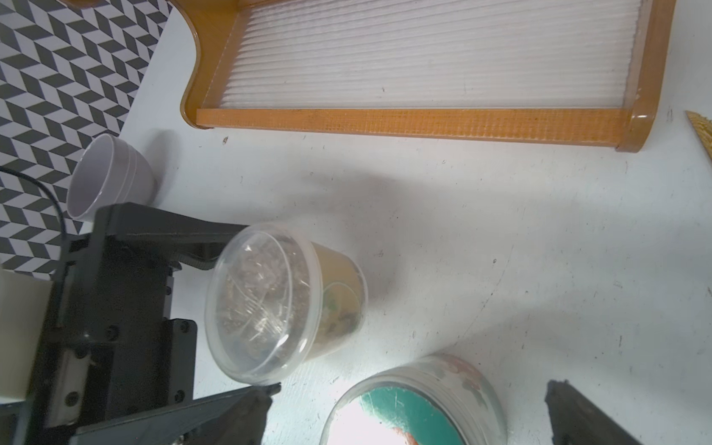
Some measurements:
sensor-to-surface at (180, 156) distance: 44 cm.
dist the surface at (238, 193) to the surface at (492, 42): 30 cm.
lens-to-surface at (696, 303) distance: 14 cm.
